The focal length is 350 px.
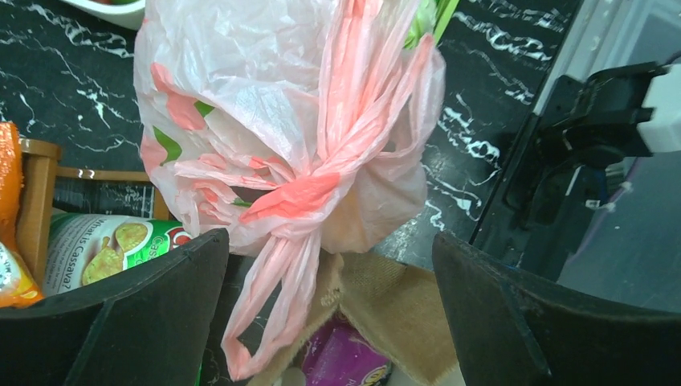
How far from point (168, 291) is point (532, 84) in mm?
522

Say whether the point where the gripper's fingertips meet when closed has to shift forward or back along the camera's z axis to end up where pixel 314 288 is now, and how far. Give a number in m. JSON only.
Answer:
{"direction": "forward", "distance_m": 0.043}

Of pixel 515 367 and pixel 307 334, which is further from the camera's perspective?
pixel 307 334

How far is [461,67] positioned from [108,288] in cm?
48.6

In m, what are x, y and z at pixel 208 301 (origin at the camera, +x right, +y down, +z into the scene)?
(-0.046, 0.038, 0.127)

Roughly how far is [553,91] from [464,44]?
136 millimetres

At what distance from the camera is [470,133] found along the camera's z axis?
0.456 metres

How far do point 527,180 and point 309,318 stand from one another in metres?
0.383

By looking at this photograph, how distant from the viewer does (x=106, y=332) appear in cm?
7.0

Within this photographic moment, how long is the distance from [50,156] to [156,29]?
13.2cm

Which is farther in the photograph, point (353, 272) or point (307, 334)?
point (353, 272)

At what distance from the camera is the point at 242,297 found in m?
0.184

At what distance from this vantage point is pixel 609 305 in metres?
0.072

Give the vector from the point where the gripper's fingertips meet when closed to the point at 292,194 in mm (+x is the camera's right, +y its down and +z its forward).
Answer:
(-19, -19, 29)

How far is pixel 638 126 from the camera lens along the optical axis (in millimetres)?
304

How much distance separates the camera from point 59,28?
442 millimetres

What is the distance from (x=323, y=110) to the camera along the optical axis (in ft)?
0.595

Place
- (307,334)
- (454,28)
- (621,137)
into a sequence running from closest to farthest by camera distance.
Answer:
(307,334), (621,137), (454,28)

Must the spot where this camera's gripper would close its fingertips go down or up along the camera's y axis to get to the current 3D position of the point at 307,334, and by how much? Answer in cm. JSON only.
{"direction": "down", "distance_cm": 5.2}

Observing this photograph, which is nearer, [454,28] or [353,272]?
[353,272]

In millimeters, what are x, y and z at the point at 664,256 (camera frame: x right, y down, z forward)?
(436, 79, 453)

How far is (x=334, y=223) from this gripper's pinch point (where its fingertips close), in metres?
0.117

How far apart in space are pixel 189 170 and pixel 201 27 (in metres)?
0.087

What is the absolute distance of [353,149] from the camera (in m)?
0.182

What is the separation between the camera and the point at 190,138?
0.256 m

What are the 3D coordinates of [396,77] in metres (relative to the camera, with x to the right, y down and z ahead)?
(0.033, -0.064, 0.187)

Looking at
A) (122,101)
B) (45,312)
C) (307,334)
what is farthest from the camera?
(122,101)
